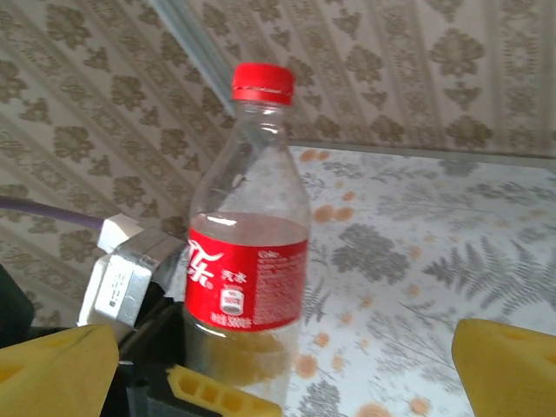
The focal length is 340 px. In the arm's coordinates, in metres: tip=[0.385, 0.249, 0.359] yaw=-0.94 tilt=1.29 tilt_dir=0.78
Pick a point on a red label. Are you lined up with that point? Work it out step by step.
Red label: at (246, 288)
Spot straight below the gripper: below the picture
Offset right in the picture ≈ -0.036 m
Offset up in the picture ≈ 0.045 m
Picture right, in the arm's axes = (cos(yaw), sin(yaw)) = (cos(-0.94), sin(-0.94)) = (0.590, -0.808)
Picture up, in the arm's axes = (-sin(yaw), cos(yaw)) = (0.808, 0.590)
Move = offset right · picture right + offset up · picture up = -0.036 · (0.590, -0.808) + 0.045 · (0.808, 0.590) = (0.015, 0.056) m
New position = tip + move = (0.385, 0.249) + (0.015, 0.056) = (0.400, 0.305) m
Distance to move = √(0.015² + 0.056²) = 0.058 m
Lined up (within 0.02 m)? 0.058 ≥ 0.02, so no
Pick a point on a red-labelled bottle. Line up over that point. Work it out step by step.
Red-labelled bottle: at (249, 225)
Spot straight below the gripper: below the picture
Offset right in the picture ≈ -0.023 m
Offset up in the picture ≈ 0.064 m
Picture right, in the arm's axes = (cos(yaw), sin(yaw)) = (cos(-0.94), sin(-0.94)) = (0.590, -0.808)
Picture up, in the arm's axes = (-sin(yaw), cos(yaw)) = (0.808, 0.590)
Move = offset right · picture right + offset up · picture up = -0.023 · (0.590, -0.808) + 0.064 · (0.808, 0.590) = (0.038, 0.056) m
New position = tip + move = (0.385, 0.249) + (0.038, 0.056) = (0.423, 0.305) m
Distance to move = √(0.038² + 0.056²) = 0.068 m
Lined up before the move (within 0.02 m)? 0.068 ≥ 0.02, so no
